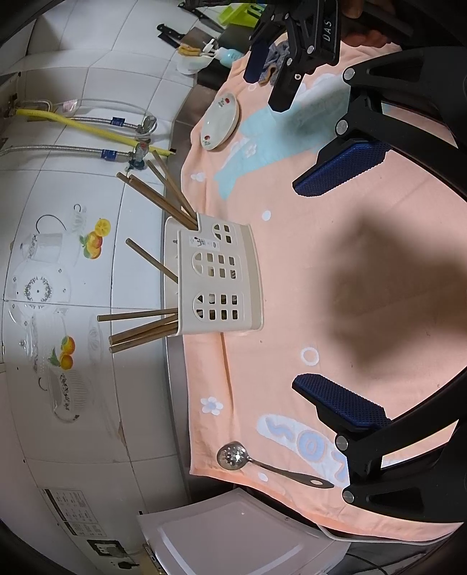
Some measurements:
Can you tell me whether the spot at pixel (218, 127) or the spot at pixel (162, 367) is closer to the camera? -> The spot at pixel (162, 367).
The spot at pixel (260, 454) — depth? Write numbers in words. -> Thirty-two centimetres.
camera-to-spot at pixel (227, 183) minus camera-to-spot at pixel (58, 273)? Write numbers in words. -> Fourteen centimetres.
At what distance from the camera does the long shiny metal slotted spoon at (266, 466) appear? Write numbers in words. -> Thirty centimetres.
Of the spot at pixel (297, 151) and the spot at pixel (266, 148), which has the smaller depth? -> The spot at pixel (297, 151).
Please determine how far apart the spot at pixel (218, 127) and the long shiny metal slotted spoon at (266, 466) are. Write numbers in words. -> Eighty-one centimetres.
